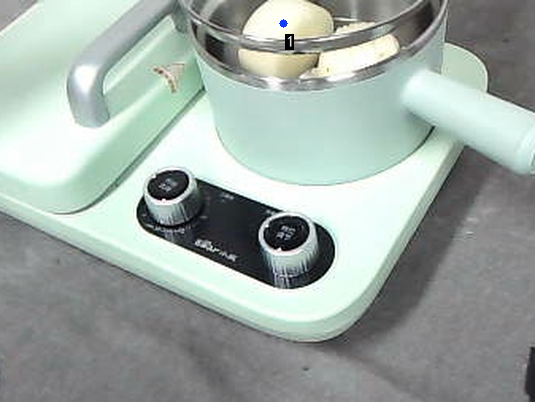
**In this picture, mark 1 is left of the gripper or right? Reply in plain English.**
Should be right.

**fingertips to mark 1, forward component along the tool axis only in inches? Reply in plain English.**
13.1 in in the pointing direction.

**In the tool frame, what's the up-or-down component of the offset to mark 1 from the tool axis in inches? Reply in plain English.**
0.6 in up in the tool frame.

